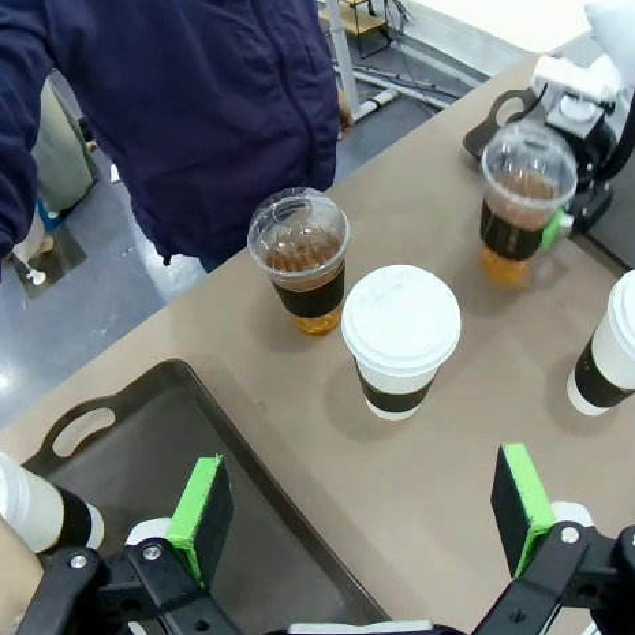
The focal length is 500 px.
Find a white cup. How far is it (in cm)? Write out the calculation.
Pixel: (400, 321)
Edges: (344, 308), (440, 366)
Size in the image = sqrt((440 - 344)**2 + (366 - 308)**2) = 112 px
Physical size ~ 8.3 cm
Distance from the camera = focal length * physical size / size in the image = 500 * 8.3 / 112 = 37.1 cm
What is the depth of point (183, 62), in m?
0.482
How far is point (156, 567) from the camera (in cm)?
8.8
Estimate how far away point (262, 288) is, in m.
0.594
